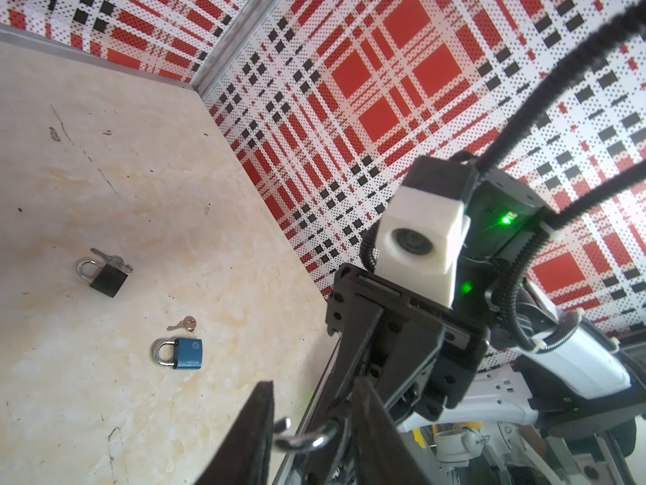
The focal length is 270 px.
Looking at this photo, which direction (right or left) should the gripper shift to line up with the key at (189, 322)?
Options: right | left
=> left
Starting at the blue lock in the picture, would you move down or up to reach the black padlock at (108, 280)?
Options: down | up
=> up
The gripper should back off from the black padlock; which way should it move sideways?
Options: right | left
=> right
Looking across the image horizontally, which side of the gripper fingers is the blue lock on?
Options: right | left
=> left
